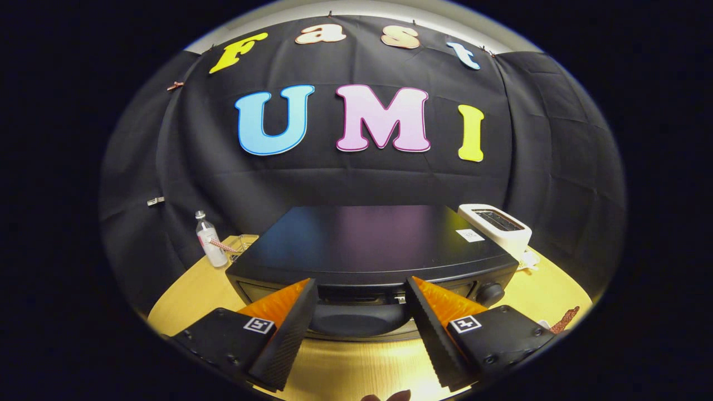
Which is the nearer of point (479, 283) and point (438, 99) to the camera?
point (479, 283)

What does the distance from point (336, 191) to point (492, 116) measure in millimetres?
900

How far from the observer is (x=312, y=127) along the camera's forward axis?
0.574 metres

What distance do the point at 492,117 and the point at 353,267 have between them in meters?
1.013

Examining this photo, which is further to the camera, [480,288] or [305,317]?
[480,288]

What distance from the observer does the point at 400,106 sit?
1.914ft

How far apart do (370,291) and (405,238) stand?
0.099 meters

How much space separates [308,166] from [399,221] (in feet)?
1.539

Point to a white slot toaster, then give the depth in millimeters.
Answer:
(496, 225), 316 millimeters

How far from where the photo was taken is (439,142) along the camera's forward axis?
652 millimetres

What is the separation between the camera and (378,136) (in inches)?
24.27

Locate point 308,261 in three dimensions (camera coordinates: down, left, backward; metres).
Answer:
(0.063, 0.055, -0.175)

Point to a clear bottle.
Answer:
[206,236]

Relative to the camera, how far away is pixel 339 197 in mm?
671

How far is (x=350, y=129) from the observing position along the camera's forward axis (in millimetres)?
596

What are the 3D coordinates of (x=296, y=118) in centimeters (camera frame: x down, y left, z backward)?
(-37.0, 23.6, -55.2)

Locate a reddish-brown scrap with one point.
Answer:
[565,320]

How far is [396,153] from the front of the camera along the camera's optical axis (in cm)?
64.6

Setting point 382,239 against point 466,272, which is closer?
point 466,272

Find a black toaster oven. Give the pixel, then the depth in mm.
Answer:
(367,239), 221 mm

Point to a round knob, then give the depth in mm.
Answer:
(491, 293), 142 mm

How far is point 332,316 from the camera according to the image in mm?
113

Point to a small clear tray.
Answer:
(240, 245)
